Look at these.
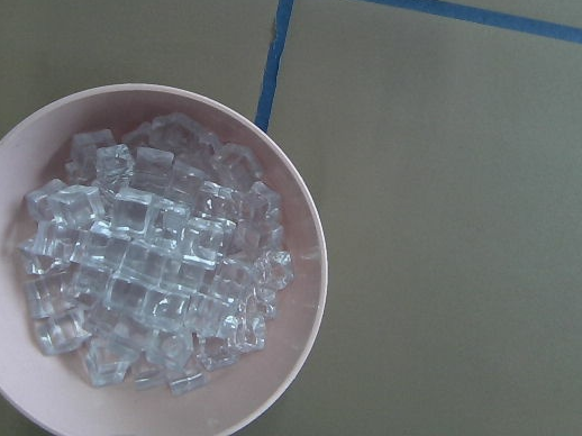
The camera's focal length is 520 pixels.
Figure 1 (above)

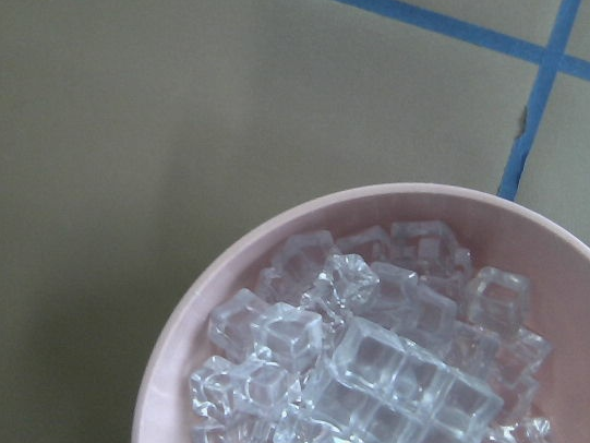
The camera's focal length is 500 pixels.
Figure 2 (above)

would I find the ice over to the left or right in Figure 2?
right
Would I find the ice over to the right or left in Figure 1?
left
